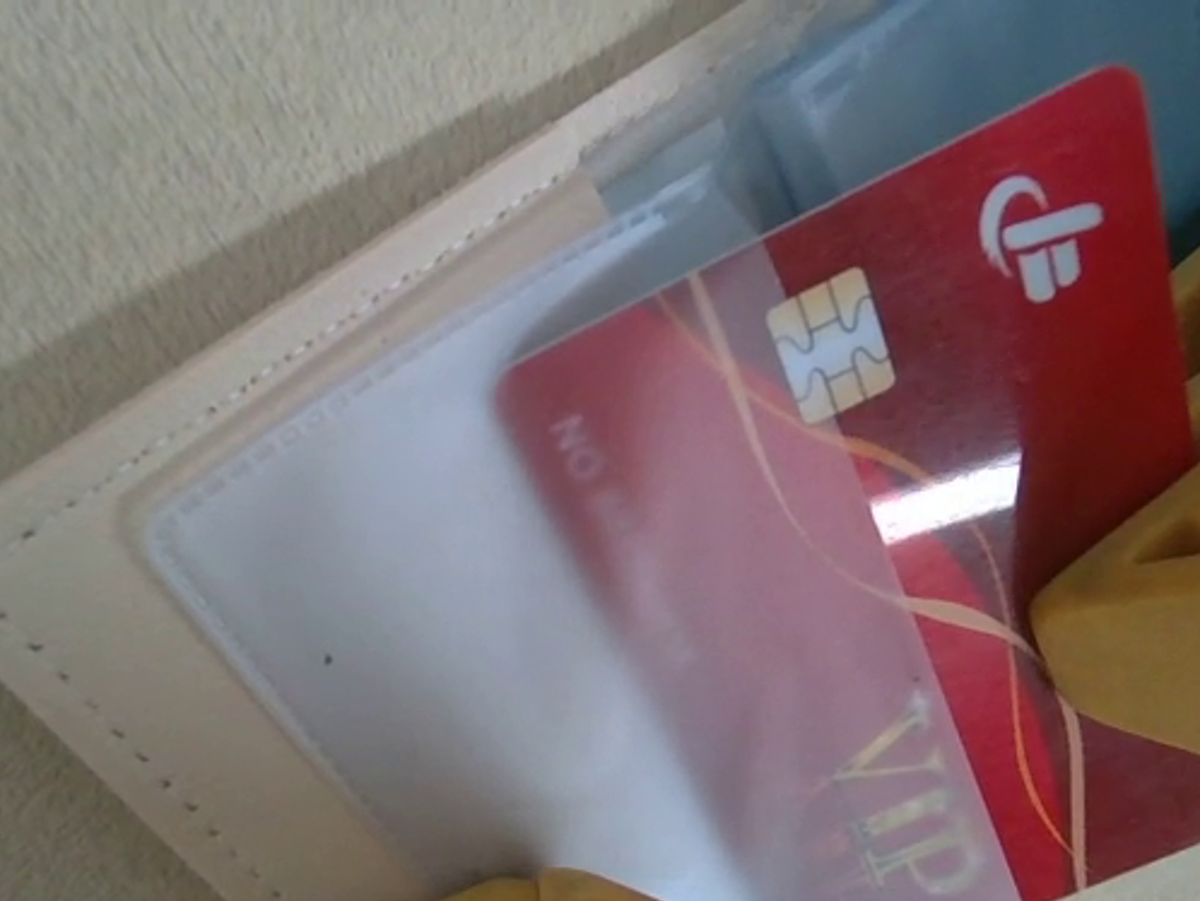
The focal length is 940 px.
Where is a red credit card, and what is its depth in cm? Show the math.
Location: (815, 468)
Endpoints: (655, 702), (1190, 435)
Apparent size = √((1190 - 655)² + (702 - 435)²) = 598 px
True size ≈ 5.4 cm
Distance = focal length × true size / apparent size = 940 × 5.4 / 598 = 8.5 cm
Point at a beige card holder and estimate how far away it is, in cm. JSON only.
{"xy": [39, 579], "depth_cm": 7.0}
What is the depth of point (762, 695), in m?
0.09
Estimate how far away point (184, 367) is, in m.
0.07
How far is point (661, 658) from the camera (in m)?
0.09
